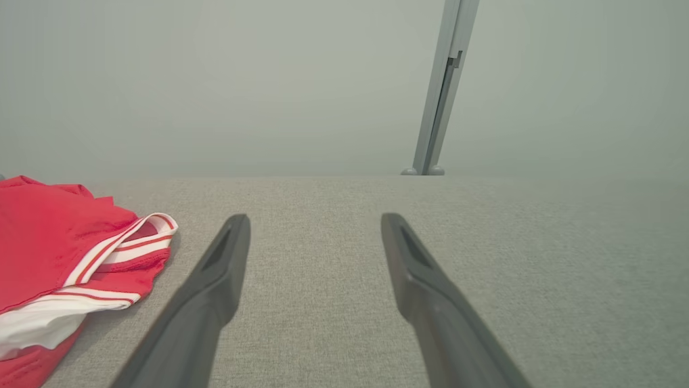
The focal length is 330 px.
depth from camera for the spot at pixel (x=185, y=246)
Looks like 31.6 centimeters.
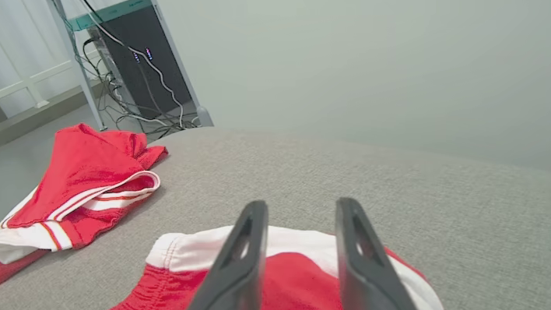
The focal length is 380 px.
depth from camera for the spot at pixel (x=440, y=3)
Looks like 53.4 centimeters.
